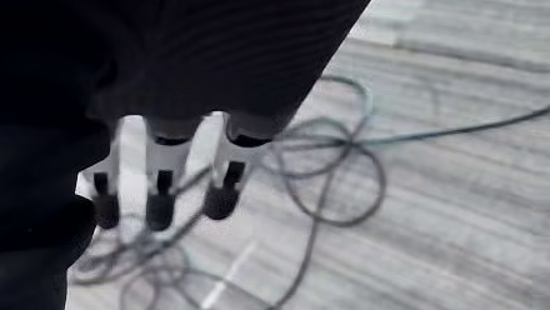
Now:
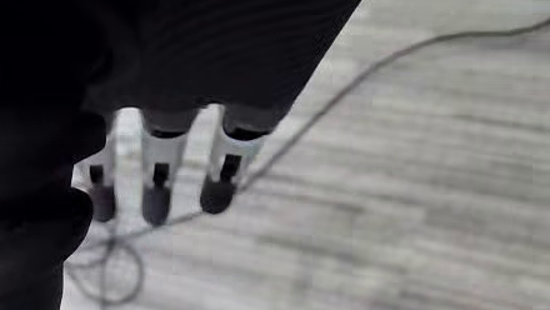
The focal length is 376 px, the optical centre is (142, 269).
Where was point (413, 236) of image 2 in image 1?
out of view
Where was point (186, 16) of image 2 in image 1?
on the gripper
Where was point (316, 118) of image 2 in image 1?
out of view
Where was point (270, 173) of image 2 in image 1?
out of view
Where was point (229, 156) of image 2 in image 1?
on the gripper
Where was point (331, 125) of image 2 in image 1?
out of view
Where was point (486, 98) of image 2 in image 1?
out of view
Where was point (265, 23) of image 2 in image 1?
on the gripper
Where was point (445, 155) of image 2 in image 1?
out of view
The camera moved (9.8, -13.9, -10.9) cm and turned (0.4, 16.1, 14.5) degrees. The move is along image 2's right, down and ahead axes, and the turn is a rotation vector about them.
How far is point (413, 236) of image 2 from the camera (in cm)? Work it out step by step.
Match in image 1: out of view, so can't triangulate
Depth ≈ 58.9 cm
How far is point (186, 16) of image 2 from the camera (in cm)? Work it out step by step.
Match in image 1: it moves with the camera, so can't triangulate
Depth ≈ 6.1 cm
